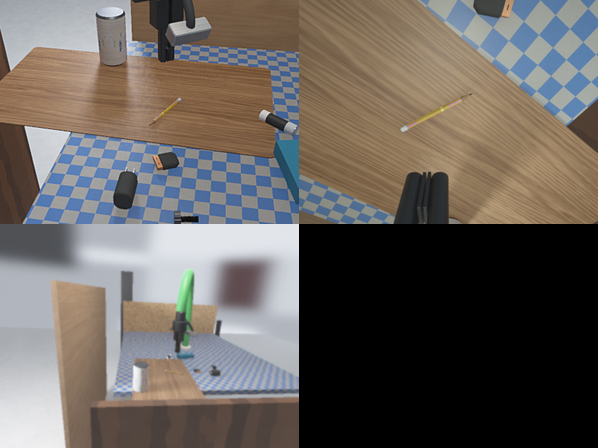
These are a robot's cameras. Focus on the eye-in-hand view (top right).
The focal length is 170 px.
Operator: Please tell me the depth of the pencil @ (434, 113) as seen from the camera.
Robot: Around 8.5 inches.
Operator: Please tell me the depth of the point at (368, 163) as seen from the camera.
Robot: Around 10.3 inches.
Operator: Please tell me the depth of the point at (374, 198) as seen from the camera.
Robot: Around 11.6 inches.
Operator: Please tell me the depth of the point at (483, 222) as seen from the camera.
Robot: Around 12.7 inches.
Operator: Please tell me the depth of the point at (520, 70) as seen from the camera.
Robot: Around 8.0 inches.
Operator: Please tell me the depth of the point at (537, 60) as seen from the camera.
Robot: Around 7.8 inches.
